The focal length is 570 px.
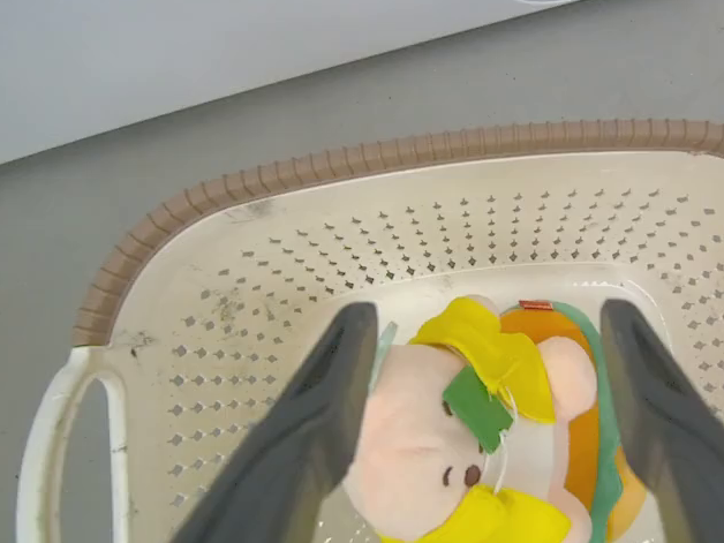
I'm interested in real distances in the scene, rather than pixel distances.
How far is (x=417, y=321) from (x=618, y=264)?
12.9 centimetres

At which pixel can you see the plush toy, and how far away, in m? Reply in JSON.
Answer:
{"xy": [425, 449], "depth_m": 0.205}

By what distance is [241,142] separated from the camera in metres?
0.41

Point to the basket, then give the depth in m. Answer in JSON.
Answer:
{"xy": [518, 138], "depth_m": 0.208}

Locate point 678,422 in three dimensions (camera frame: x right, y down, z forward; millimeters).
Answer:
(42, 21, 69)

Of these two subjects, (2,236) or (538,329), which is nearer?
(538,329)

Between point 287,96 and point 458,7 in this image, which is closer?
point 458,7

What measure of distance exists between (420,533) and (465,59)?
309 mm

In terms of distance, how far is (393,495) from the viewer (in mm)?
205

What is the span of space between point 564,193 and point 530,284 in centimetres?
11.0

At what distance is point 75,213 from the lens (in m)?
0.43

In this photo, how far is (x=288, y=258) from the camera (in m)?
0.30

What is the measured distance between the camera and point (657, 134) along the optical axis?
19.5 cm

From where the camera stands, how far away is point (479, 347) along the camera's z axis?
23.4cm

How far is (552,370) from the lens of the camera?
9.53 inches

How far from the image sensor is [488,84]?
38.2 cm

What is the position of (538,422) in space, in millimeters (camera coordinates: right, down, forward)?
(73, 64, 227)

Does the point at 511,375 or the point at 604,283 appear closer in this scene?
the point at 511,375

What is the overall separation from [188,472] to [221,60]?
0.734 ft
